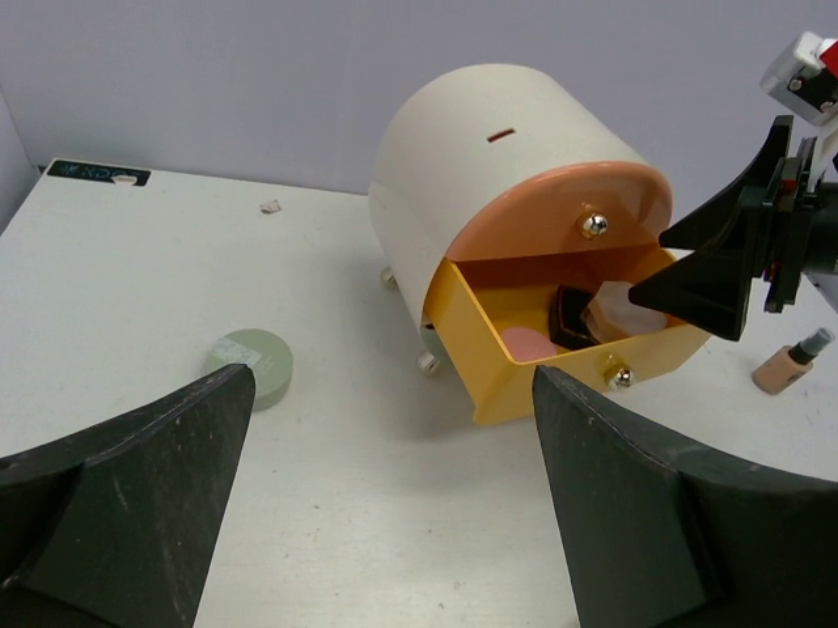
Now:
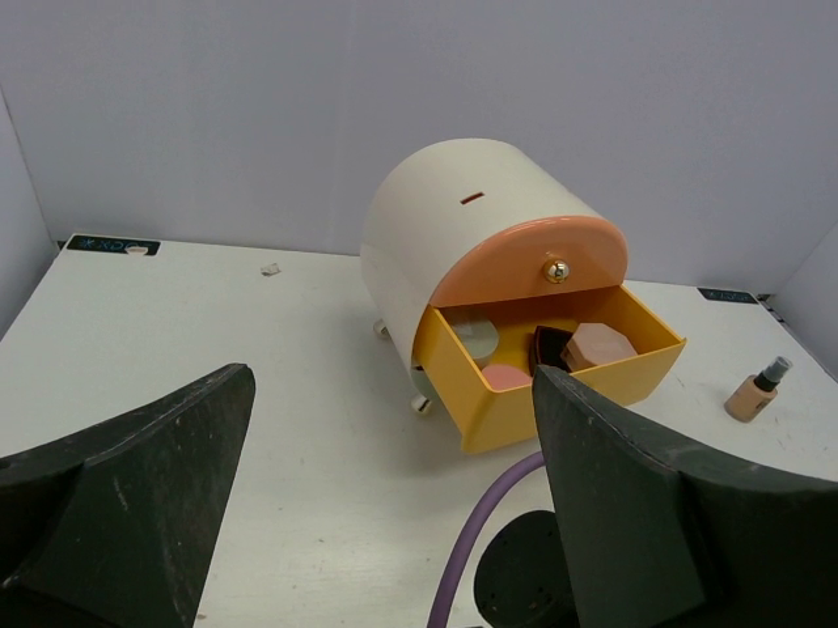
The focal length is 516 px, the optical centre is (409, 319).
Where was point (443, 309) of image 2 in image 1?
[460, 263]
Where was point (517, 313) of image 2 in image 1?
[540, 268]
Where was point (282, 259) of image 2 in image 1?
[283, 195]
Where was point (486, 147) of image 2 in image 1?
[518, 75]
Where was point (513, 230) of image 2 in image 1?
[548, 176]
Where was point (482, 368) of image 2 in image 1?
[501, 332]
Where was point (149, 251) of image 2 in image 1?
[138, 181]
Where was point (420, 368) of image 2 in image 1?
[431, 326]
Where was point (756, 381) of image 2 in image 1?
[791, 352]
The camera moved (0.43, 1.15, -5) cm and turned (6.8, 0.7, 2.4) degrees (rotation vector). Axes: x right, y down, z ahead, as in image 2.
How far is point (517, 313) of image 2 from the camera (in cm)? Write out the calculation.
Match in image 1: (540, 268)
Lens distortion: small
With the camera's turn undone = (540, 268) rotated by (-6.8, -0.7, -2.4) degrees = (532, 324)
Shift in x = 532 − 517 = 15 px
Pixels from centre = 532 − 409 = 123 px
Depth = (focal length × move right − pixels from centre × move ahead) ÷ shift = (516 × 0.43 − 123 × (-5)) ÷ 15 = (221.88 − (-615)) ÷ 15 = 836.88 ÷ 15 = 55.8 cm
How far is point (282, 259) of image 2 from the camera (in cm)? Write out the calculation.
Match in image 1: (283, 195)
Lens distortion: small
With the camera's turn undone = (283, 195) rotated by (-6.8, -0.7, -2.4) degrees = (275, 263)
Shift in x = 275 − 282 = -7 px, too small to triangulate
Depth by eye ≈ 73.4 cm
